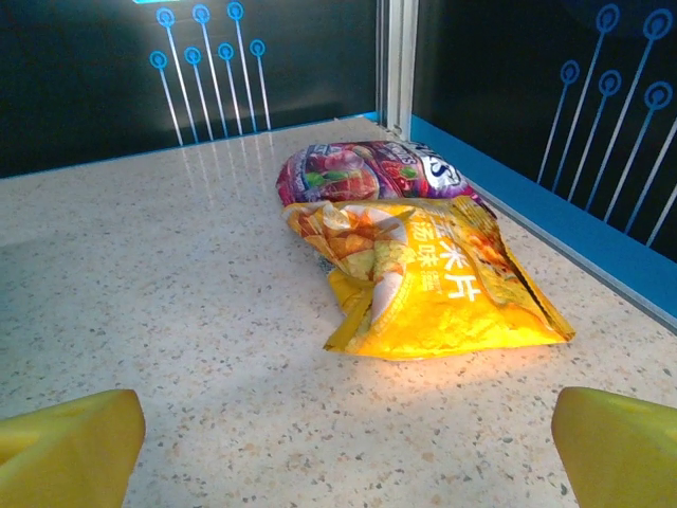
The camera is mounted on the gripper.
deeper of the surface at [295, 420] and the surface at [568, 207]:
the surface at [568, 207]
measured depth of the surface at [492, 296]:
0.212 meters
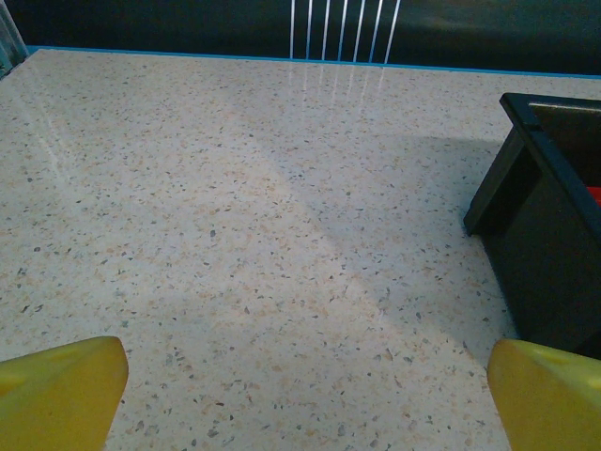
deeper of the surface at [263, 175] and the surface at [275, 292]:
the surface at [263, 175]
measured depth of the surface at [470, 424]:
0.158 meters
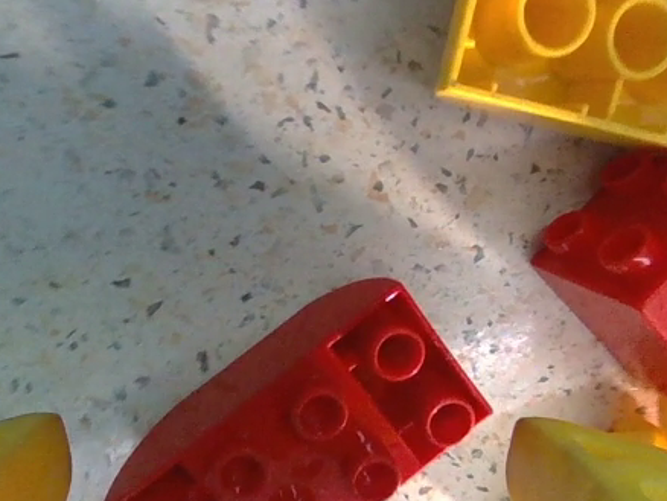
deeper of the surface at [160, 358] and the surface at [582, 431]:
the surface at [160, 358]
measured depth of the surface at [139, 414]:
0.114 meters
